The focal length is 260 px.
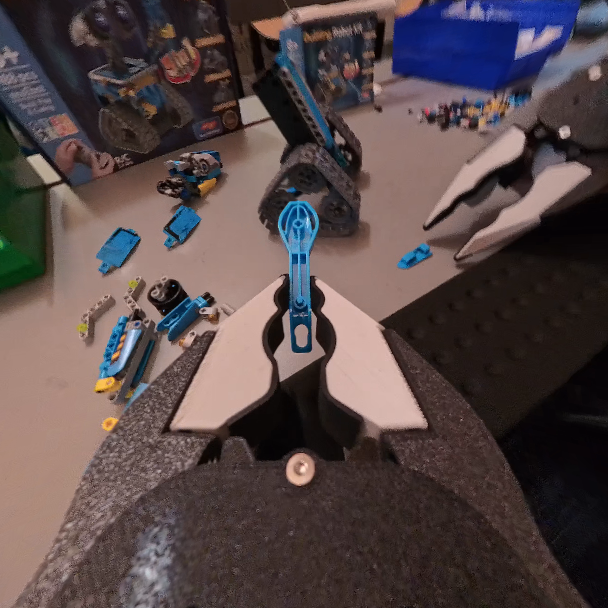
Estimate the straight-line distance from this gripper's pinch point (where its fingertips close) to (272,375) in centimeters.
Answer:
8.5

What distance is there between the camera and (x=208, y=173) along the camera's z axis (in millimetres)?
365

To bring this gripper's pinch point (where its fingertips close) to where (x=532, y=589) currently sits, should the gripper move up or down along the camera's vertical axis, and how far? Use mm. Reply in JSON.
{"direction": "down", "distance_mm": 57}

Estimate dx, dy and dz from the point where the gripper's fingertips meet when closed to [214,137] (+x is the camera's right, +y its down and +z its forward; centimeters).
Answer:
(-17.2, -30.8, 34.0)

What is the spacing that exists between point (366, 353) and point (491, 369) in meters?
0.135

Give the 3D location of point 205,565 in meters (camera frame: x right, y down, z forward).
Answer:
(-0.015, 0.041, 0.040)

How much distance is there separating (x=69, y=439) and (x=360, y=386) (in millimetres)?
228

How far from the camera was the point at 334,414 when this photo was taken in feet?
0.236

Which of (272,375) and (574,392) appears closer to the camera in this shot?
(272,375)

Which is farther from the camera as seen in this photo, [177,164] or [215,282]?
[177,164]

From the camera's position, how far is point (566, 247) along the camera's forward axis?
0.226 m

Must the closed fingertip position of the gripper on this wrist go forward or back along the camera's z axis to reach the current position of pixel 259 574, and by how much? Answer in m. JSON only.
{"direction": "back", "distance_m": 0.114}

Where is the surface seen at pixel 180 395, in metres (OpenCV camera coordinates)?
(-0.034, 0.025, 0.070)

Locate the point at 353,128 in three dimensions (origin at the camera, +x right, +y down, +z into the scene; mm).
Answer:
(90, -319, 465)

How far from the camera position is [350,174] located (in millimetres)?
352

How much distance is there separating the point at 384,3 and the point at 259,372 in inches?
26.06

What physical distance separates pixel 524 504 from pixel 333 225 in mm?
271

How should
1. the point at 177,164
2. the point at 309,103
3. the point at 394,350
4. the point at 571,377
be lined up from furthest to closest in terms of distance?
the point at 177,164 → the point at 309,103 → the point at 571,377 → the point at 394,350

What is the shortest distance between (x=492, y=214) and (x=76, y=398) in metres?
0.442

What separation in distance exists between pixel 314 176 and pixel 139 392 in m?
0.243

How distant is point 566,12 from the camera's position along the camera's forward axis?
504mm

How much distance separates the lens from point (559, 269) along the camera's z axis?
0.696ft

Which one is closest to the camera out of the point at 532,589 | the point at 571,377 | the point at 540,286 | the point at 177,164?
the point at 532,589

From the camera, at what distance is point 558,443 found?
0.188 meters

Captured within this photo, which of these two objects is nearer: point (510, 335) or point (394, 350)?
point (394, 350)

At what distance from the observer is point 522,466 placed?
0.629ft

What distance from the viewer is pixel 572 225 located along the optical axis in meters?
0.242
